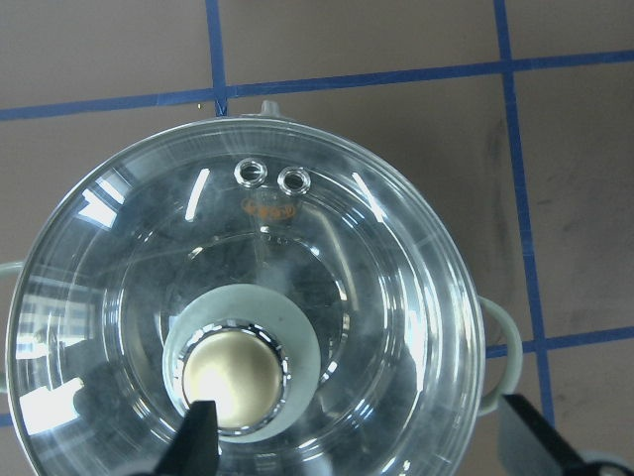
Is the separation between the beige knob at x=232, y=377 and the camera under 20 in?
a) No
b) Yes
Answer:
b
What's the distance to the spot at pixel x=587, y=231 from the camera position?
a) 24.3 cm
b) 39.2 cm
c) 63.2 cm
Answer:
b
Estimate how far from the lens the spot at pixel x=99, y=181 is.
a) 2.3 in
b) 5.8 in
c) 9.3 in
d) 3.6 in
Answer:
c
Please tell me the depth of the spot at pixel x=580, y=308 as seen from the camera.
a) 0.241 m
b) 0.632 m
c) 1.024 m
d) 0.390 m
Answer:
d
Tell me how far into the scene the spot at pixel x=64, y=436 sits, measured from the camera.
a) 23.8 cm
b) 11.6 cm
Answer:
a
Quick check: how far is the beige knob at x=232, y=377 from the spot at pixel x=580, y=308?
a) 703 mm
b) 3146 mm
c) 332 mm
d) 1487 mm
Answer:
c
